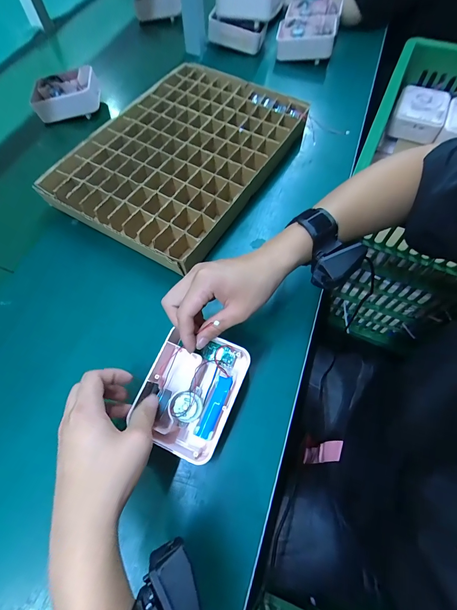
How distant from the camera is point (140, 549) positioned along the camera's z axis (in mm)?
294

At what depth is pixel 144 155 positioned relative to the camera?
0.51m

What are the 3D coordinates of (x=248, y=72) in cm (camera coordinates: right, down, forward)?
(5.2, -59.7, 75.2)

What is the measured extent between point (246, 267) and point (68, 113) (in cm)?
58.1

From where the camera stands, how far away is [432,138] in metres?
0.61

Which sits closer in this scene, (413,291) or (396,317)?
(413,291)

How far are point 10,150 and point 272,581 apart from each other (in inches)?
35.71

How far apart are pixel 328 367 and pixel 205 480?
11.48 inches

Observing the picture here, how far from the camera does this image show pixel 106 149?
49.6 cm

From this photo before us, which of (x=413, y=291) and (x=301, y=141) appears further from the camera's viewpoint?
(x=301, y=141)

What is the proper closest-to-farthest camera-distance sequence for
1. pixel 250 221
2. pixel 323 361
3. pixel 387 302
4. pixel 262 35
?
pixel 250 221 < pixel 323 361 < pixel 387 302 < pixel 262 35

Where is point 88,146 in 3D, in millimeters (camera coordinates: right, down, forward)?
(-237, -268, 495)

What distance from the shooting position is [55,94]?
1.945 feet

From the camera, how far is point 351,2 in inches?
28.50

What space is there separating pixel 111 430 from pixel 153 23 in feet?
3.61

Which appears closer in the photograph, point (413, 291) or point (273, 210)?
point (273, 210)

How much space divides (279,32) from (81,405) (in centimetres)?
84.1

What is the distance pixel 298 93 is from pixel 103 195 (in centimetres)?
55.0

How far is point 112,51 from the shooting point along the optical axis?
112.9cm

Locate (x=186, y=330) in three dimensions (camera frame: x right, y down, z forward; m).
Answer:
(-0.044, 0.026, 0.305)

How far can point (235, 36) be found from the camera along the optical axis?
0.67 metres

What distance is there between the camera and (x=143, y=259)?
1.452 feet

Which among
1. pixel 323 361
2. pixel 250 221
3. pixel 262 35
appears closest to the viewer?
pixel 250 221
